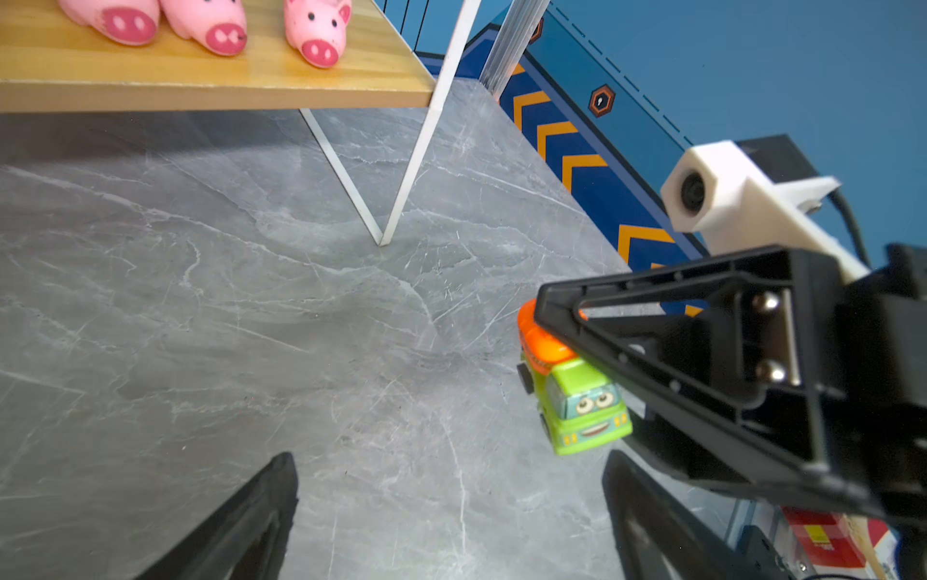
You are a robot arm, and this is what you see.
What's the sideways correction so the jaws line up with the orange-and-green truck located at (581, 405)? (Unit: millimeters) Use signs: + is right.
+44
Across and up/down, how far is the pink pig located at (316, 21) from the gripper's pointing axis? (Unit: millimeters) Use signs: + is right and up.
(-68, +125)
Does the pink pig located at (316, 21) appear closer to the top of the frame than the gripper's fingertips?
yes
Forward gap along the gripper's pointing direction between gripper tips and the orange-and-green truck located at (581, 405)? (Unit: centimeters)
2.0
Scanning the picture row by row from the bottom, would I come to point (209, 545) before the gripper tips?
yes
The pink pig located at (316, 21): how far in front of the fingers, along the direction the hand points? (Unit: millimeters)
138
